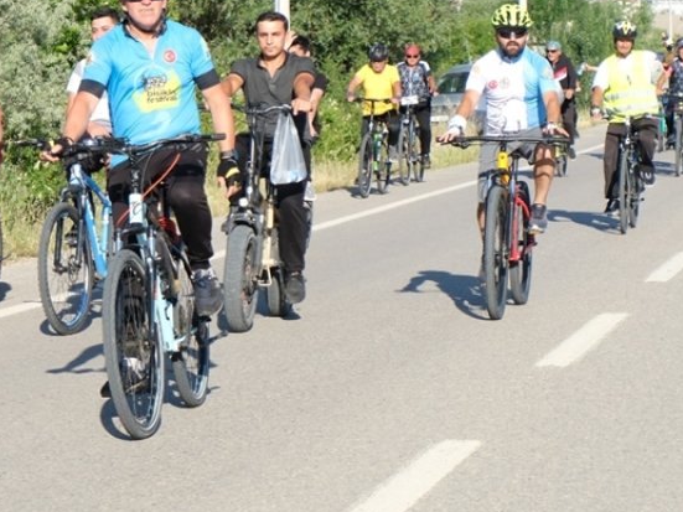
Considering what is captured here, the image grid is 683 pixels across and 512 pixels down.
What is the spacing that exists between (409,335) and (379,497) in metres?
3.83

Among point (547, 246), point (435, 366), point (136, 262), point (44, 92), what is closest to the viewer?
point (136, 262)

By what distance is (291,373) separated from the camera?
8.29 metres

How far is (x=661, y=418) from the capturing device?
7199 millimetres

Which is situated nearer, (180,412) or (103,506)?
(103,506)

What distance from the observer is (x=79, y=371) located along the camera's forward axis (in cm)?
847

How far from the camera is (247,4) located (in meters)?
52.4

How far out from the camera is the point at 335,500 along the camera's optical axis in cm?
574

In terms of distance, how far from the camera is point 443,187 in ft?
73.3

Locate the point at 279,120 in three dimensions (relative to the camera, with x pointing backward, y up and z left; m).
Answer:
(-10.48, 0.83, 0.38)

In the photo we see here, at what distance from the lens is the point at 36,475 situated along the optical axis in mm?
6170

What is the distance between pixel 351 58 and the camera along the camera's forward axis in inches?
2029

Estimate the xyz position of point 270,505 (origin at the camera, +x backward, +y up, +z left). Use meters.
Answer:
(-5.68, -0.82, 0.23)

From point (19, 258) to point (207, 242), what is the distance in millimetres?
6763

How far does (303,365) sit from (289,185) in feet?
7.30

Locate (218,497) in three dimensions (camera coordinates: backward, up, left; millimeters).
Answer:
(-5800, -818, 415)

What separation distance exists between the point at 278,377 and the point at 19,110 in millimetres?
15496

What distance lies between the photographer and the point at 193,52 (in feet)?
24.3

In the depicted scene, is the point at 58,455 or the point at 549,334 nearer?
the point at 58,455

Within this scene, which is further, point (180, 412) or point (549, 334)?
point (549, 334)

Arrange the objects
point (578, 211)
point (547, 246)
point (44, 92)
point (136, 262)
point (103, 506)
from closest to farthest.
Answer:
1. point (103, 506)
2. point (136, 262)
3. point (547, 246)
4. point (578, 211)
5. point (44, 92)

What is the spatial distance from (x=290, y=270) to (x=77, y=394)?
2.76 meters

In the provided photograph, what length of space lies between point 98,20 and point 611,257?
14.7 feet
